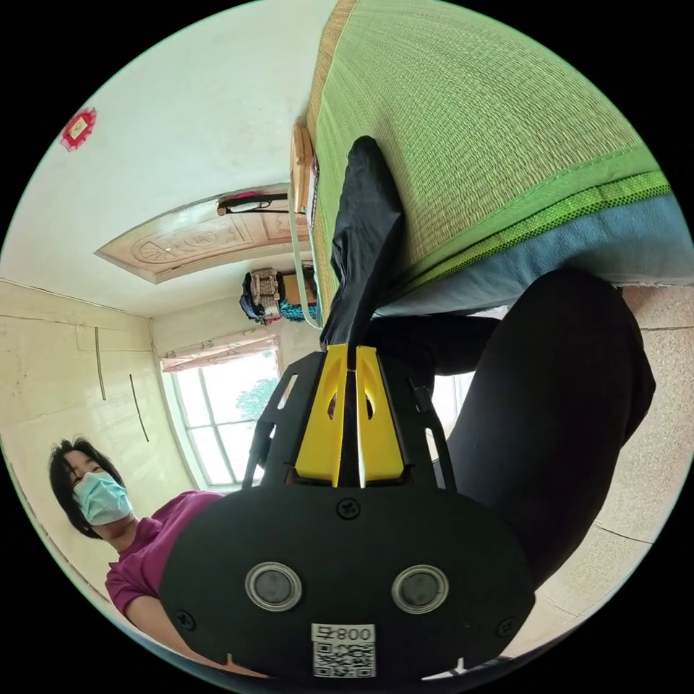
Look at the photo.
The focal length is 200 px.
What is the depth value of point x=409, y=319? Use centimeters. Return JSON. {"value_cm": 42.1}
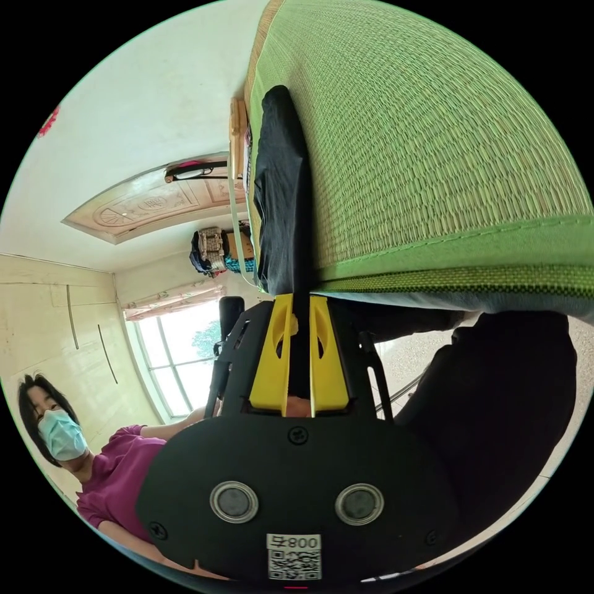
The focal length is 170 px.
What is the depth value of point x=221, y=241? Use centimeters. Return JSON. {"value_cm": 212.7}
